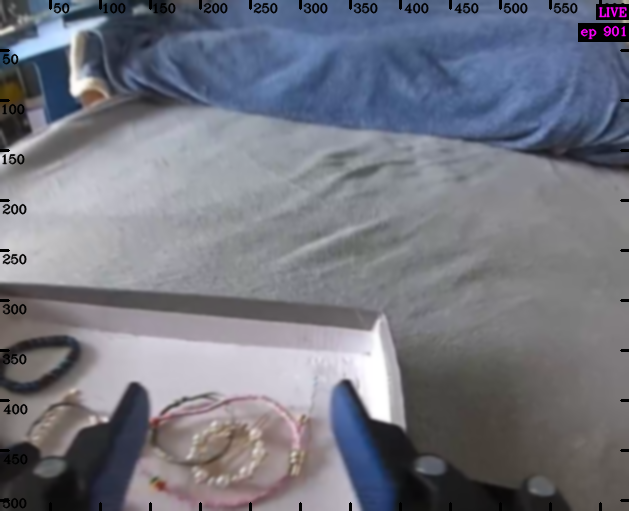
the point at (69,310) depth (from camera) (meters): 0.237
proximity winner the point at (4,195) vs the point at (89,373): point at (89,373)
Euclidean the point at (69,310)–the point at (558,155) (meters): 0.842
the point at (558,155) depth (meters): 0.676
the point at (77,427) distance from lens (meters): 0.179
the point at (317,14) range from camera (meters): 0.880
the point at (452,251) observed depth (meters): 0.358
